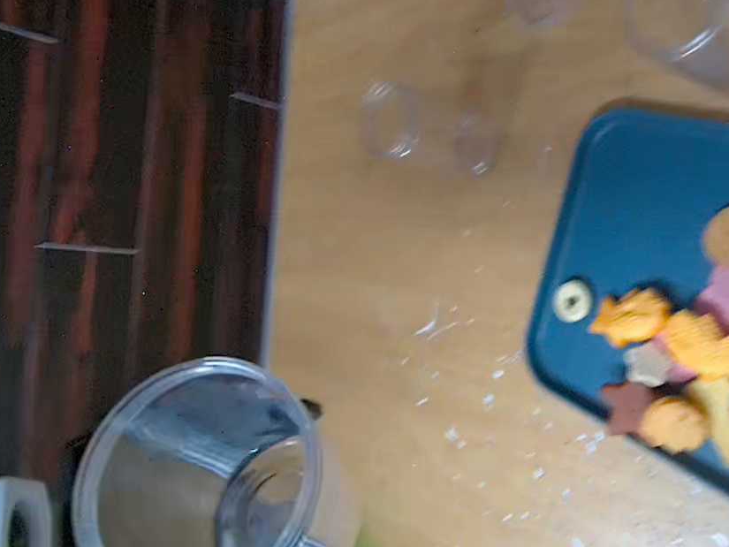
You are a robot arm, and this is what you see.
30 in: is the point at column 562, row 56 farther than that from the camera?
Answer:
No.
Tell me the distance from the viewpoint to the point at column 174, row 328. Report lengths in inches. Leave out the unit.
Answer:
34.1
Depth estimate for the point at column 244, row 317, please. Report lengths in inches. Leave out the unit.
Answer:
36.5
Would you say the point at column 5, row 518 or the point at column 635, row 144 is farther from the camera?
Answer:
point at column 635, row 144
At what distance from the camera does the point at column 593, row 441 appear (inches)? Leave out the unit.
Answer:
18.0
what depth is the point at column 84, row 310 at
Report lengths in inches. Leave out the unit.
Answer:
31.4
